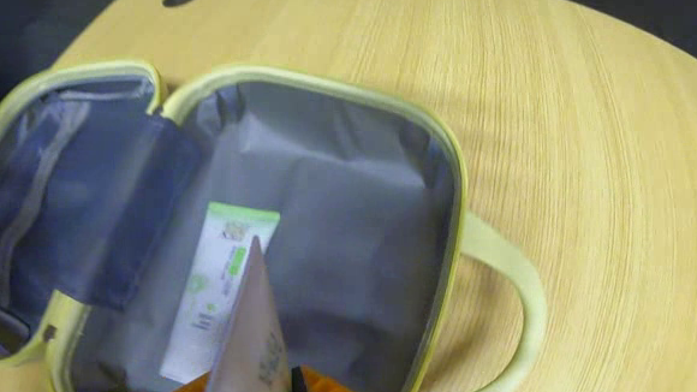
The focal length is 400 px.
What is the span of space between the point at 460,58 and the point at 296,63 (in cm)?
17.5

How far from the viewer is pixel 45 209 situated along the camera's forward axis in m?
0.266

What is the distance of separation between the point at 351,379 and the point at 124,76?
0.337 m

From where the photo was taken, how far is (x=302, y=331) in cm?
24.7

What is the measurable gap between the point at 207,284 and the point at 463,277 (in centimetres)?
18.9

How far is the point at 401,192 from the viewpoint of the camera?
0.289 m

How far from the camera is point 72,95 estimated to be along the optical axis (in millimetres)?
298

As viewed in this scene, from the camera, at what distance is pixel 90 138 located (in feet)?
0.962

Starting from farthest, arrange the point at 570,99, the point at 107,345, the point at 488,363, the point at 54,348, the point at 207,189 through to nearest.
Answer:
the point at 570,99, the point at 207,189, the point at 488,363, the point at 107,345, the point at 54,348

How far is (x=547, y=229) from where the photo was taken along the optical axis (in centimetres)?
29.9

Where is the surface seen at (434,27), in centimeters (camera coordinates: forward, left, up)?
(39.9, -10.9, 21.5)

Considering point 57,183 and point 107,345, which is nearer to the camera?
point 107,345

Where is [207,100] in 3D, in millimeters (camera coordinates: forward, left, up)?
(287, 109, 88)

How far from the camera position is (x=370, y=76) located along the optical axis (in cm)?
37.0

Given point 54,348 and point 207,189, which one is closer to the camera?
point 54,348

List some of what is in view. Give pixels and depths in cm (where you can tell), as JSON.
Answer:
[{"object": "wooden table", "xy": [624, 186]}, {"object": "green label", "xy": [214, 283], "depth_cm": 25.4}, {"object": "suitcase handle", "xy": [514, 269], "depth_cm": 22.0}]

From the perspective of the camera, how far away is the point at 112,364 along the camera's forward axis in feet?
0.699

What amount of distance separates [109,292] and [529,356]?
0.887 feet
